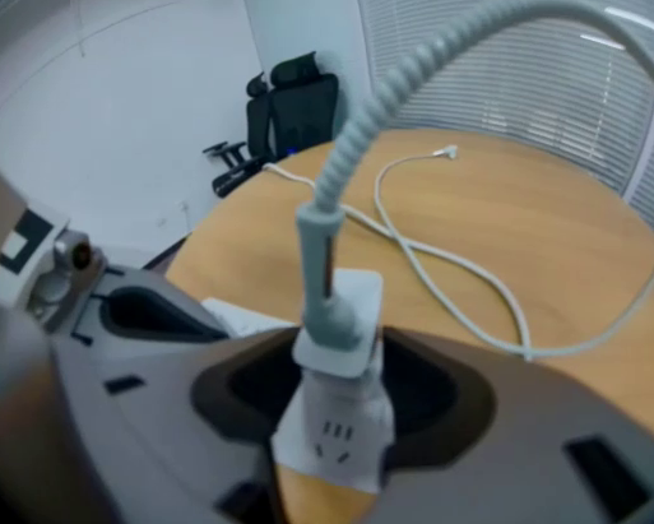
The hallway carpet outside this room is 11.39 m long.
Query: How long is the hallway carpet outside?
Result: 11.39 m
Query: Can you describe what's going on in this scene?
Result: A grey and black gripper is positioned over a light wooden table, with a white socket block and a white coiled cord between its jaws. A long white cable is looped across the table. Behind it are black office chairs, a white wall and windows with closed blinds.
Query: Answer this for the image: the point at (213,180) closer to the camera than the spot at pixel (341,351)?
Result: No.
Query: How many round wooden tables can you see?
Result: There is one round wooden table.
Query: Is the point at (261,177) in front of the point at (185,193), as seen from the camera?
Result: Yes.
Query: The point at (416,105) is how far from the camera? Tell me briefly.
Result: 58.2 cm, roughly.
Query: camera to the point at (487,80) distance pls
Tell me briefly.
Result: 32.7 cm.
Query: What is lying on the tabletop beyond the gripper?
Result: A long white cable.
